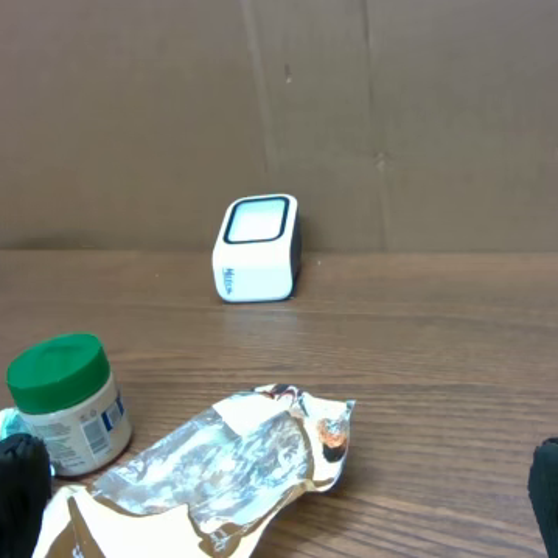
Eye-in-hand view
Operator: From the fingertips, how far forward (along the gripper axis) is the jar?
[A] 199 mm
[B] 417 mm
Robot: A
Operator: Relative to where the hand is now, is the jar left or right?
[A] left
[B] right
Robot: A
